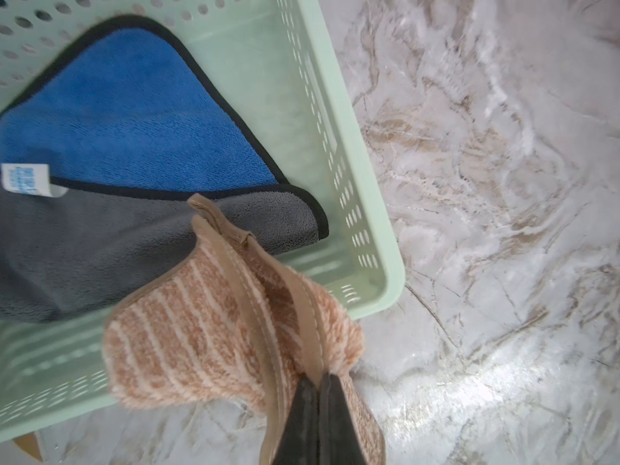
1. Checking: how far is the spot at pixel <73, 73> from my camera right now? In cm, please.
Roughly 21.5 cm
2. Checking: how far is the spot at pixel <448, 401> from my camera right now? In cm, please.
Roughly 20.8 cm
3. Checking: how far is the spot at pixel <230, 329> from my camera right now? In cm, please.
Roughly 11.9 cm
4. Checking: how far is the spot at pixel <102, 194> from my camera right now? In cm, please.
Roughly 22.6 cm
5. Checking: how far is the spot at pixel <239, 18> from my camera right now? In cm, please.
Roughly 22.8 cm
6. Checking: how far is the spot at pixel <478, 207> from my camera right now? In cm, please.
Roughly 21.6 cm
